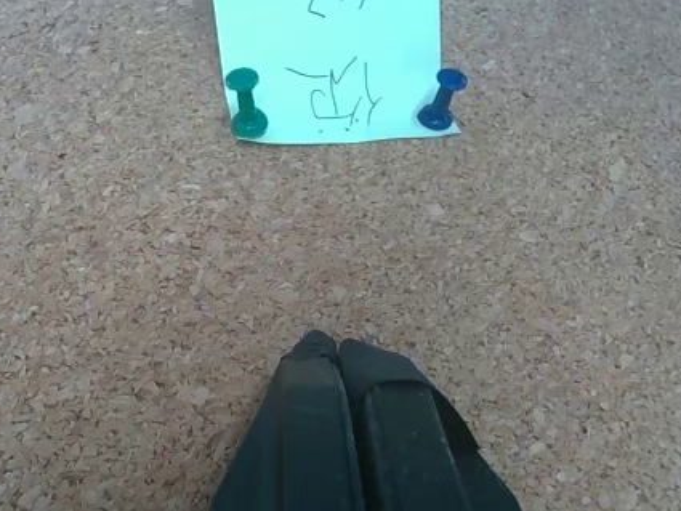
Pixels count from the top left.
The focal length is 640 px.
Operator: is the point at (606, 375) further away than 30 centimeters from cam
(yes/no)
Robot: no
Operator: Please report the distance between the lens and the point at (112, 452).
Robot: 9.1 centimeters
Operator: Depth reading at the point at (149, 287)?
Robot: 11.0 centimeters
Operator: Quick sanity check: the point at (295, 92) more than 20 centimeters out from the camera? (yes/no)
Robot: no
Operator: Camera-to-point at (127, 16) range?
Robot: 15.5 centimeters
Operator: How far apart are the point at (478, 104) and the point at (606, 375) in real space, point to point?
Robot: 7.2 centimeters
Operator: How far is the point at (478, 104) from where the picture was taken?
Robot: 15.6 centimeters
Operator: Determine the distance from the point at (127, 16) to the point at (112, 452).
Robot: 11.1 centimeters
